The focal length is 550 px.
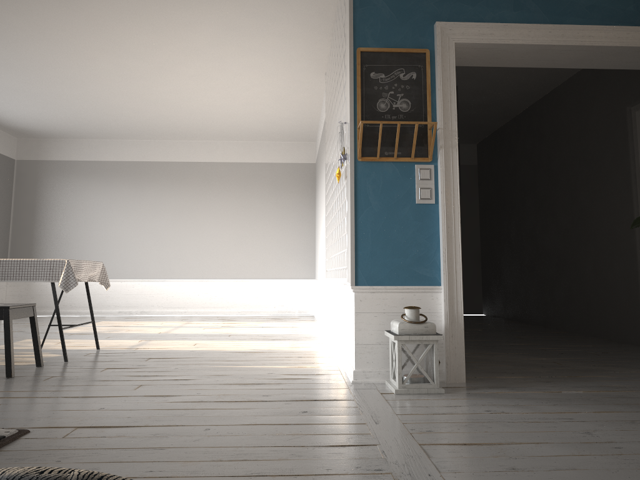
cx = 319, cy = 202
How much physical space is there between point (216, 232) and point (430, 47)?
6.46m

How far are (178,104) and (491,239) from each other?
17.6 feet

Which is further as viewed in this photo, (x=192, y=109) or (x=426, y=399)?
(x=192, y=109)

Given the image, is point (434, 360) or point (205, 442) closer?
point (205, 442)

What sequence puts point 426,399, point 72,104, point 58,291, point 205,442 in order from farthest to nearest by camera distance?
point 58,291
point 72,104
point 426,399
point 205,442

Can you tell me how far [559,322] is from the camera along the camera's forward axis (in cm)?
679

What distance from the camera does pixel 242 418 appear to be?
8.44 feet

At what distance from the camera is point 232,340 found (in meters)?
5.63

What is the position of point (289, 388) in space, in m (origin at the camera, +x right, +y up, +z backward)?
(-0.18, -1.10, -3.26)

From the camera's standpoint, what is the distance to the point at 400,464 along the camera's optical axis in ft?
6.39

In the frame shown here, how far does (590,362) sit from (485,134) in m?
5.53

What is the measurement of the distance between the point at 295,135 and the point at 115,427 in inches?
284

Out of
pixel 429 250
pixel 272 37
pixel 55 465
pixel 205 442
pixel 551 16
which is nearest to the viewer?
pixel 55 465

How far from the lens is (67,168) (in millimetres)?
9506

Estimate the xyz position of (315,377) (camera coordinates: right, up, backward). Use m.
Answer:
(-0.03, -1.15, -3.61)

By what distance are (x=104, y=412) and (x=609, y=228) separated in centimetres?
512

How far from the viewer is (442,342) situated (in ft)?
11.5

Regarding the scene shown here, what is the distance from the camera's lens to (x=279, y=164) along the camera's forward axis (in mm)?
9693

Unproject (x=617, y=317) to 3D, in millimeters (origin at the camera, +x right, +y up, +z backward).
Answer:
(2999, -1160, -5581)

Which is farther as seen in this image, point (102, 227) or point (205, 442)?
point (102, 227)

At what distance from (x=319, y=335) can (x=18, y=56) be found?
4.45 meters

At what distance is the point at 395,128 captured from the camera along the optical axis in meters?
3.66

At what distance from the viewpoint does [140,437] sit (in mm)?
2276
